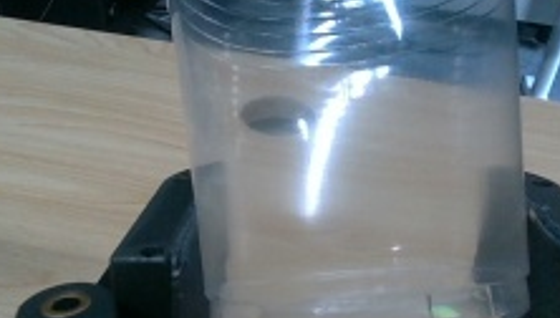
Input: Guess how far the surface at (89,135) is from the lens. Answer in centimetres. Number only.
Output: 33.3
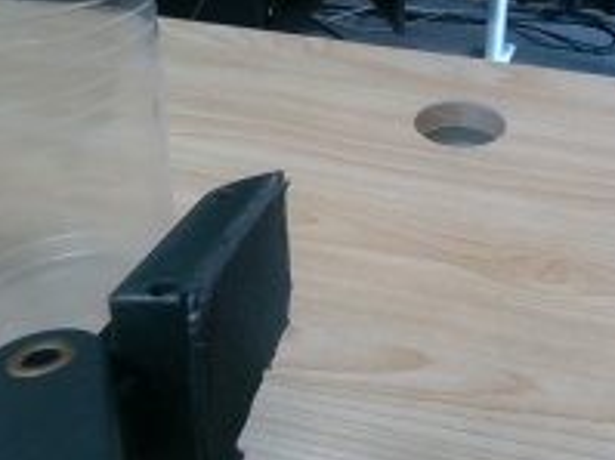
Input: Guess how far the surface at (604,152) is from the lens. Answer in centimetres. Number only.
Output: 32.2
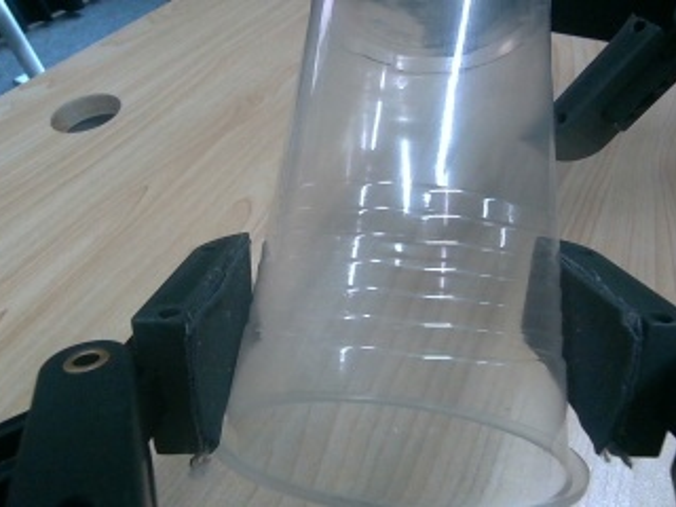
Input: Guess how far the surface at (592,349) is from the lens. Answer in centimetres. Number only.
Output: 7.2
